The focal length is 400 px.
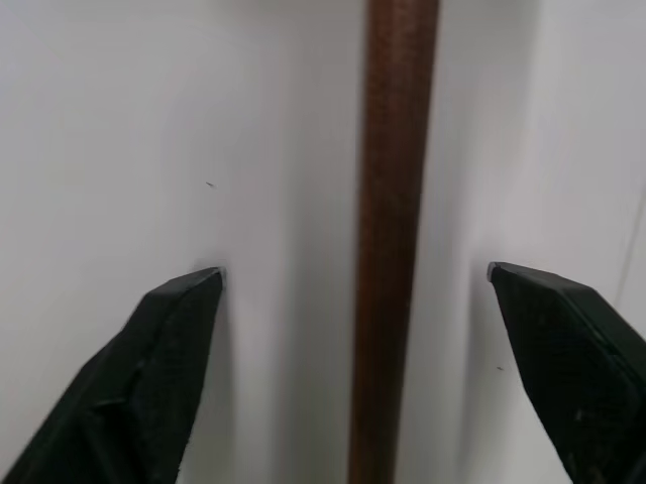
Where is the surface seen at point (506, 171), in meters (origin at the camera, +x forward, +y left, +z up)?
(0.119, -0.057, 0.021)

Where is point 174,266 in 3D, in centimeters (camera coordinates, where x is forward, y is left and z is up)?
(10.7, 3.8, -0.7)

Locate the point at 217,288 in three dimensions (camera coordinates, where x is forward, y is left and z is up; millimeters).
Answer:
(93, 23, -11)

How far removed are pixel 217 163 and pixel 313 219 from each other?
2.9cm

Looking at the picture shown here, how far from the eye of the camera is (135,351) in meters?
0.06

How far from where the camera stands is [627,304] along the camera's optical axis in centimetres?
15.4

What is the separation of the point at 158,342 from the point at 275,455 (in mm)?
78

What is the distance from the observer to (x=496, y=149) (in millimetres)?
116

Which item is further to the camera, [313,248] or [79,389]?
[313,248]

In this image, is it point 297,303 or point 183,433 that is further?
point 297,303

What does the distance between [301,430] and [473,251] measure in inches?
2.98

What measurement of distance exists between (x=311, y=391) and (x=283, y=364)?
13mm

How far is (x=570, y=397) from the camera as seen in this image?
0.07m

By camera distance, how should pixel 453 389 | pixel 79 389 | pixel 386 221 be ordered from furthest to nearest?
pixel 453 389 > pixel 386 221 > pixel 79 389

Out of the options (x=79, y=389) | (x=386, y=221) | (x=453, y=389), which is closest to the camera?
(x=79, y=389)

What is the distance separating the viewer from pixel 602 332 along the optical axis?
0.06 metres

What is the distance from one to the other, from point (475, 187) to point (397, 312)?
4.4cm

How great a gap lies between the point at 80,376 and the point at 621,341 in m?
0.09

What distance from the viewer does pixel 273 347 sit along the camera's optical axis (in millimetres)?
117

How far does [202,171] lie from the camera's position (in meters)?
0.10

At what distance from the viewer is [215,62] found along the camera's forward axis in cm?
9.7

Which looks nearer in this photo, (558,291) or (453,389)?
(558,291)

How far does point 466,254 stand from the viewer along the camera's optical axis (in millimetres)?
118
